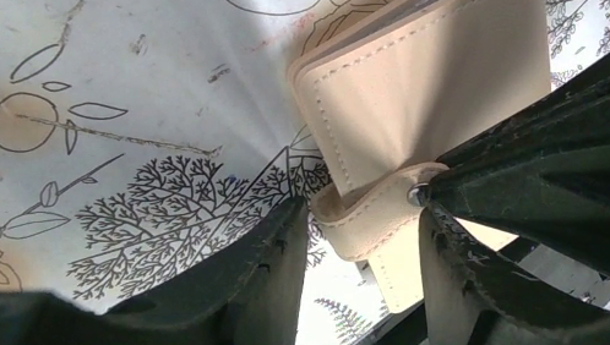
Operator: Length of the straight line joining point 592,299 and point 366,98 in centimeters?
Robot: Estimated: 24.5cm.
Operator: Check the photo: how much farther is point 180,144 than point 110,330 in centimeters?
Robot: 8.1cm farther.
Operator: point 148,302 vs point 431,119, which is further away
Robot: Looks like point 431,119.
Operator: How far apart are point 110,330 and point 222,69 in real space, point to point in centimeters?
Robot: Somewhere around 8.4cm.
Operator: I'm trying to figure out if point 222,69 or point 592,299 is closer to the camera. Which?
Robot: Point 222,69 is the nearer one.
